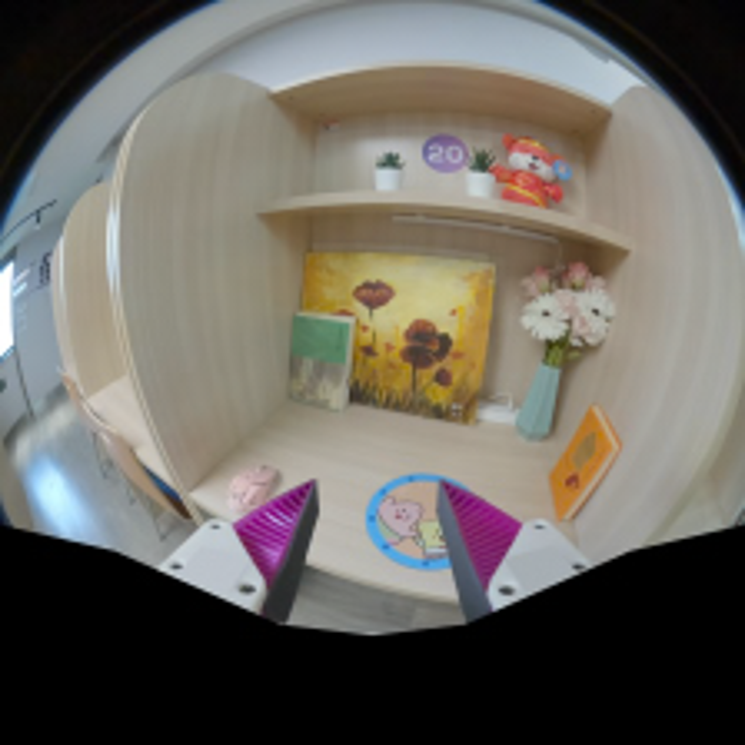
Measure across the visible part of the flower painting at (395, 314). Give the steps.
Actual span ~ 38.9 cm
Edges: (385, 406), (402, 254)
Span in the image = sqrt((402 - 385)**2 + (406 - 254)**2) = 153 px
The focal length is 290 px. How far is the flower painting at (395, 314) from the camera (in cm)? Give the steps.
Depth = focal length * actual span / span in the image = 290 * 38.9 / 153 = 73.7 cm
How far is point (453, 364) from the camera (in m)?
0.681
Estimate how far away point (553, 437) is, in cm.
64.5
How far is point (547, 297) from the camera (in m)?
0.522
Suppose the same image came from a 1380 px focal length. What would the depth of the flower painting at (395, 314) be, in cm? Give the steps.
Depth = focal length * actual span / span in the image = 1380 * 38.9 / 153 = 350.9 cm
